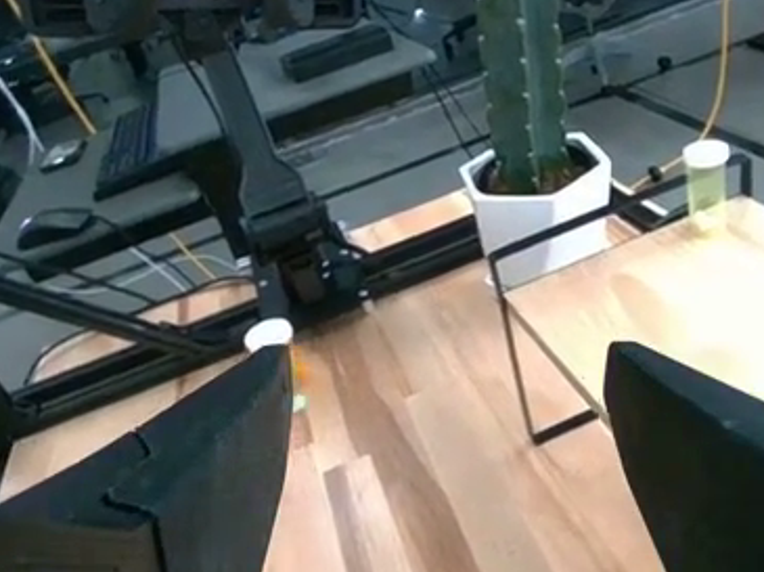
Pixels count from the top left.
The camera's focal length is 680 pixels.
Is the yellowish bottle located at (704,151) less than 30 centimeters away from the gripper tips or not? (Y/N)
N
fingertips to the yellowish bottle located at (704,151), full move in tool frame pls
19.2 centimeters to the right / 3.8 centimeters down / 34.7 centimeters forward
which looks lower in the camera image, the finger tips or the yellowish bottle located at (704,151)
the finger tips
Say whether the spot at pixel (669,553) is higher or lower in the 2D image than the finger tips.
lower
